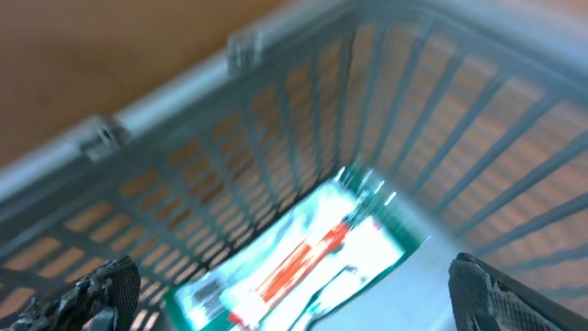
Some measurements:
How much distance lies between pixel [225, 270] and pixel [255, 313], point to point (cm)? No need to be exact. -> roughly 6cm
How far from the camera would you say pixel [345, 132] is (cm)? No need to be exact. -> 35cm, roughly.
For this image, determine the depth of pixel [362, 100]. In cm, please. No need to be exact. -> Roughly 32cm from the viewpoint.
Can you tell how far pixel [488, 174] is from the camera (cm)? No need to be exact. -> Roughly 28cm.
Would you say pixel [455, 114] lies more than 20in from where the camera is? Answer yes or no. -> No.
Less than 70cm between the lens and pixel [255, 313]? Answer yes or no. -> Yes.
